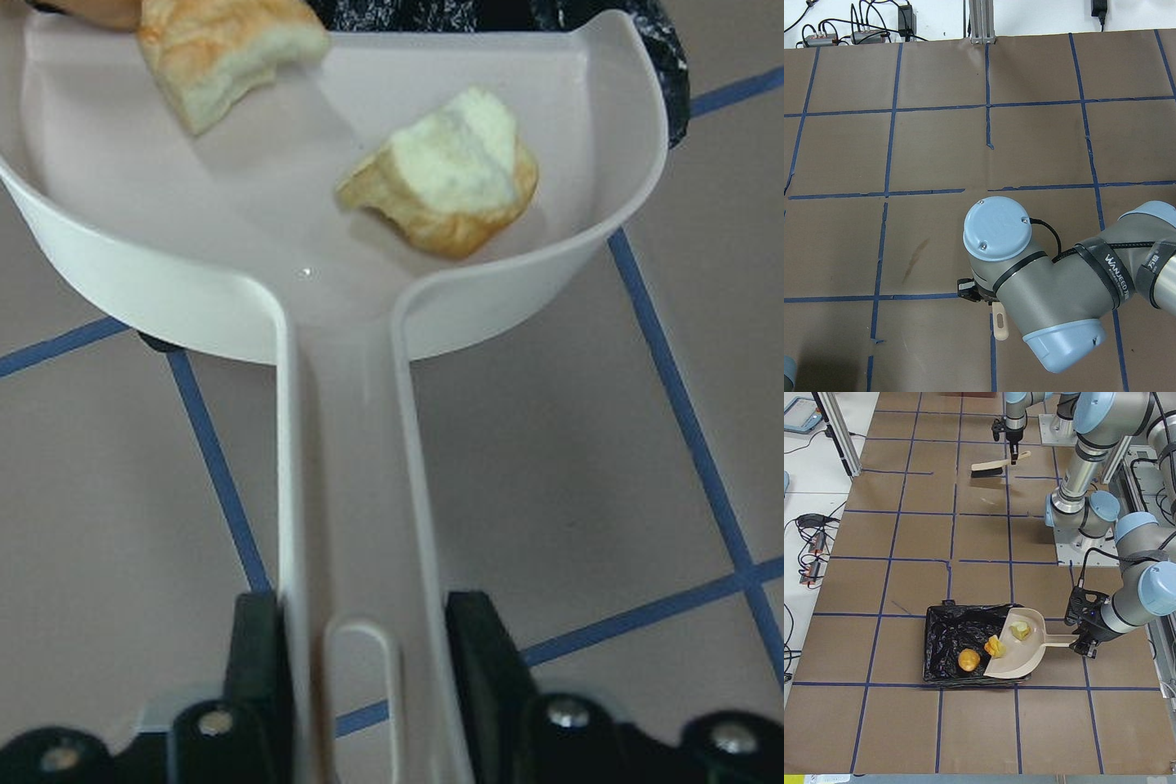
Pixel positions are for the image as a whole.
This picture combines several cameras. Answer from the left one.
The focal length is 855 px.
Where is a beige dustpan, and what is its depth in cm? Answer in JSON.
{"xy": [257, 248], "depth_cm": 26.3}
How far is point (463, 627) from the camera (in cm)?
13.3
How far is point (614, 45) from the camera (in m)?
0.285
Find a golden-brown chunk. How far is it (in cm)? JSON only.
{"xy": [227, 36], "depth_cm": 27.0}
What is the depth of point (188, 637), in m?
0.445
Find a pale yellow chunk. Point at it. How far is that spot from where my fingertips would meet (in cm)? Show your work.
Where the fingertips would meet: pixel (362, 651), depth ≈ 16.0 cm
Pale yellow chunk: pixel (450, 175), depth ≈ 25.8 cm
Ahead = object depth - fingertip depth = 25.8 - 16.0 = 9.8 cm
Right of the fingertips ≈ 3.4 cm
Down from the fingertips ≈ -10.8 cm
Distance = √(ahead² + right² + down²) = √(9.8² + 3.4² + (-10.8)²) = 15.0 cm
